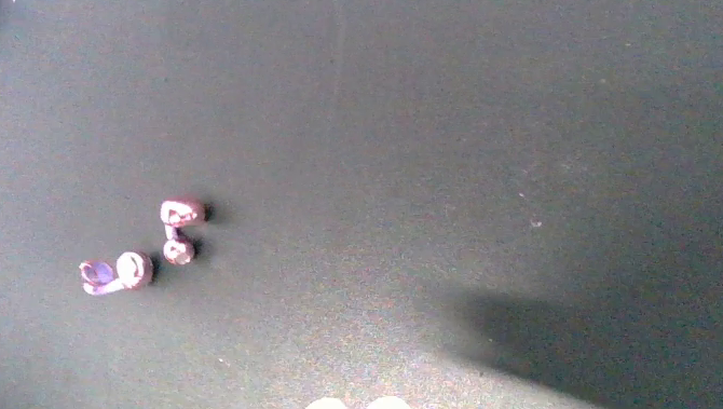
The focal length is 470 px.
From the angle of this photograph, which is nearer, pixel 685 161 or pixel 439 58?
pixel 685 161

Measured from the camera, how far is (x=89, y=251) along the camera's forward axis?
0.811 feet

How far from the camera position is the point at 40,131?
284 millimetres

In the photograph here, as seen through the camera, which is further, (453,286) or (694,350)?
(453,286)

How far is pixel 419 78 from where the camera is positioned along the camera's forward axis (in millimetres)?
163

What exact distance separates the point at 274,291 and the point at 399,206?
0.062 m

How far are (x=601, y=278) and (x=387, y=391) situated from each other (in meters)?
0.077

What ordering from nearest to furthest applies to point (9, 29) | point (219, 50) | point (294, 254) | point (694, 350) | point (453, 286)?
point (694, 350) → point (453, 286) → point (294, 254) → point (219, 50) → point (9, 29)

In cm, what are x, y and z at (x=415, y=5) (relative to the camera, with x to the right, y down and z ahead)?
(2.0, -7.1, 16.7)

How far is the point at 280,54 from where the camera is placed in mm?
196

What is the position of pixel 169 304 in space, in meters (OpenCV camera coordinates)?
(-0.087, 0.045, 0.213)

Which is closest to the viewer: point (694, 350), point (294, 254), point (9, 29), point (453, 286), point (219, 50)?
point (694, 350)

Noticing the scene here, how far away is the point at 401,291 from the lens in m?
0.157

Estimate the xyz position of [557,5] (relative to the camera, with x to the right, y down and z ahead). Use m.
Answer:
(0.060, -0.061, 0.142)

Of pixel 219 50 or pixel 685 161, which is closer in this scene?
pixel 685 161

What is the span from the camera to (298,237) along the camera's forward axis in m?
0.181

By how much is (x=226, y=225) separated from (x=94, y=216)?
0.095 meters

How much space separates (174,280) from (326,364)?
8.8cm

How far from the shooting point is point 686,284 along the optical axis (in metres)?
0.118

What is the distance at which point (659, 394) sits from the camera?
0.118 meters

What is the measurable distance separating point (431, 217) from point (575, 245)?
1.79 inches

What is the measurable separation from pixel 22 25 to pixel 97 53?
0.092m

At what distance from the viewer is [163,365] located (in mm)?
211
